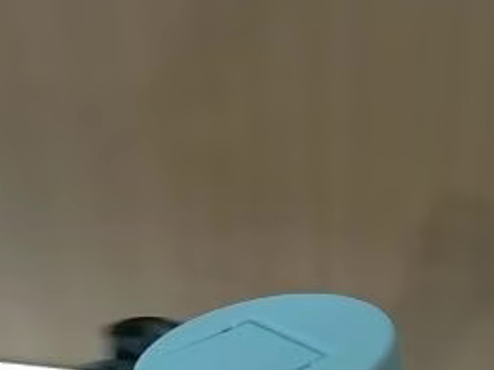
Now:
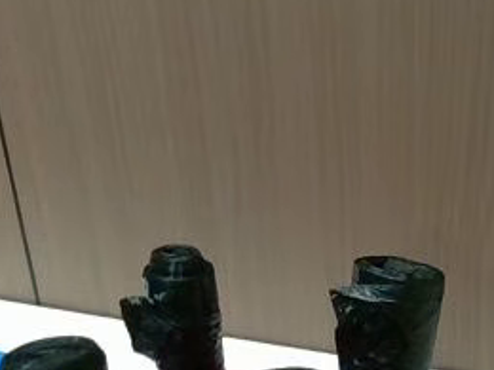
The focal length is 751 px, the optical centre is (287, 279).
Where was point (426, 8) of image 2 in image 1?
[191, 15]
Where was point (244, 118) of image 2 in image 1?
[5, 133]
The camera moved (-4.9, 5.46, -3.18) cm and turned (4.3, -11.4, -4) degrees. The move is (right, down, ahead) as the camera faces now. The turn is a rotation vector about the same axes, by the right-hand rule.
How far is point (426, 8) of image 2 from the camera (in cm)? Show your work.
In image 1: (191, 15)
Lens distortion: small
Corrected for the turn = (191, 15) rotated by (-4.3, 11.4, 4) degrees = (358, 77)
Parallax in y = 77 - 8 = 69 px
Pixels from centre = 77 - 279 = -202 px
Depth = (focal length · move down - pixels from centre · move ahead) / parallax = (751 · 5.46 - (-202) · (-3.18)) / 69 = (4100.46 - 642.36) / 69 = 3458.1 / 69 = 50.1 cm
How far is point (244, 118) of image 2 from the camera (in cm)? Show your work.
In image 1: (5, 133)
Lens distortion: small
Corrected for the turn = (5, 133) rotated by (-4.3, 11.4, 4) degrees = (176, 184)
Parallax in x = 176 - 244 = -68 px
Pixels from centre = 176 - 287 = -111 px
Depth = (focal length · move right - pixels from centre · move ahead) / parallax = (751 · (-4.9) - (-111) · (-3.18)) / (-68) = (-3679.9 - 352.98) / (-68) = -4032.88 / (-68) = 59.3 cm
